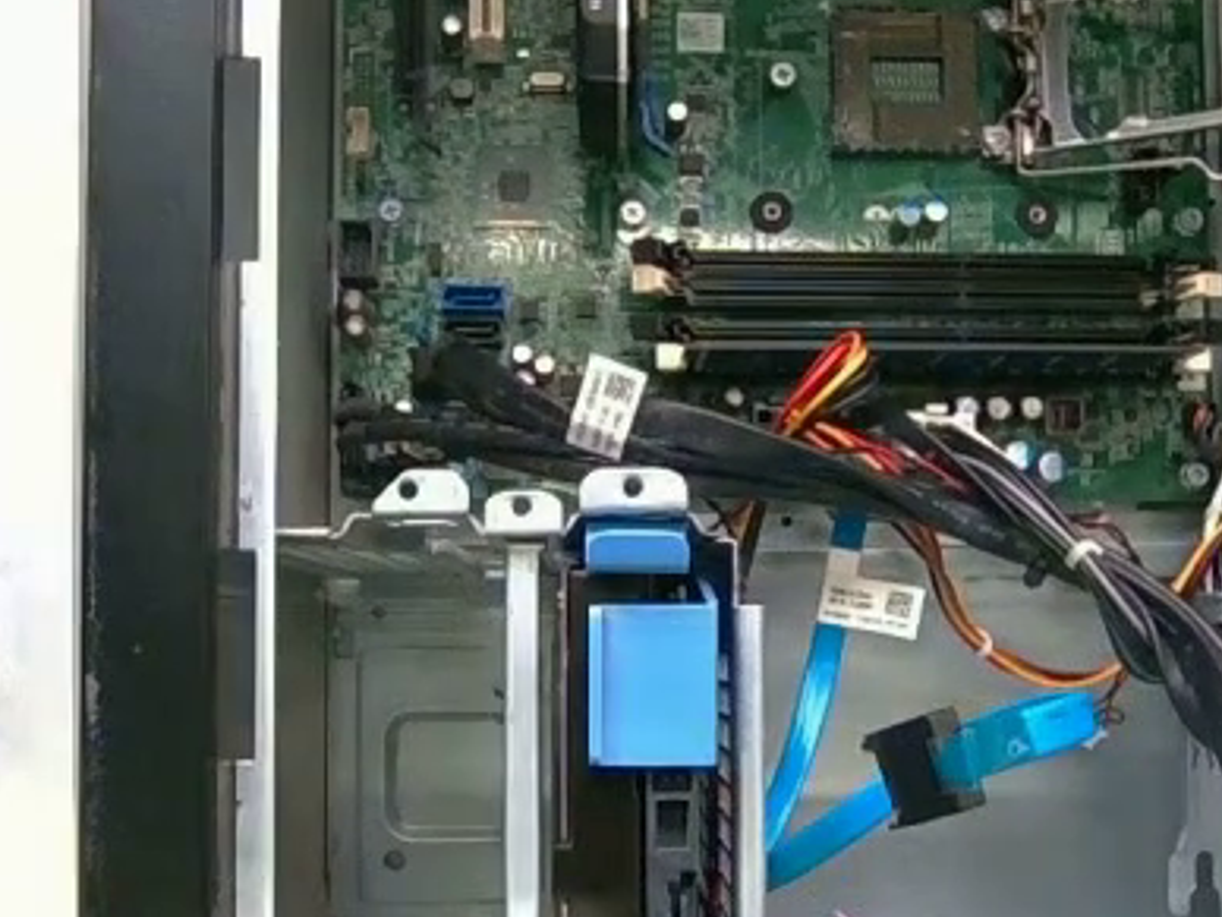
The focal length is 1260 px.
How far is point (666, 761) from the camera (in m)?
0.202
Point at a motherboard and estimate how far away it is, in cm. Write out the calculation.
Pixel: (691, 77)
Endpoints: (340, 150), (1200, 161)
Size in the image = √((1200 - 340)² + (161 - 150)²) = 860 px
Actual size ≈ 23.2 cm
Depth = focal length · actual size / size in the image = 1260 · 23.2 / 860 = 34.0 cm
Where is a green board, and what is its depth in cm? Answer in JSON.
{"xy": [473, 181], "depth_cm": 34.6}
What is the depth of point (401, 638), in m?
0.355
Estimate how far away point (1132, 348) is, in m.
0.318
